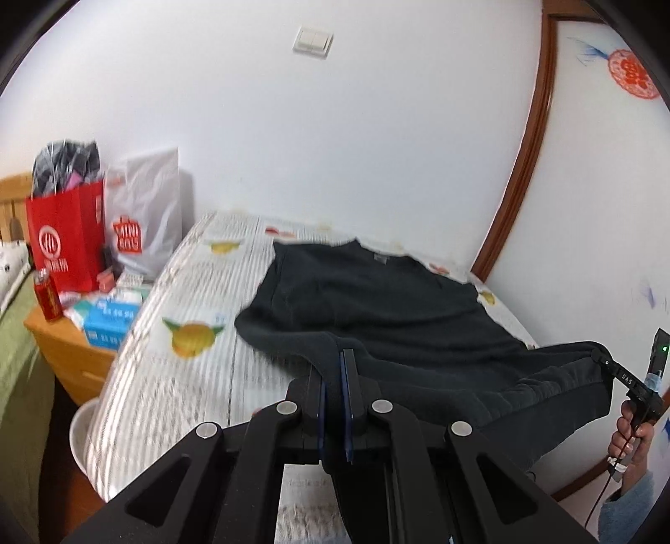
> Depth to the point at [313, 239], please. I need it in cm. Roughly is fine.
64
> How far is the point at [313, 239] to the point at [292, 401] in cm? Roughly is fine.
58
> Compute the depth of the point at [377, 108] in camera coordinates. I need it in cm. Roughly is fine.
56
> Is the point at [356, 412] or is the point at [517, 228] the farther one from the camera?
point at [517, 228]
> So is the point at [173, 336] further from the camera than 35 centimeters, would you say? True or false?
false
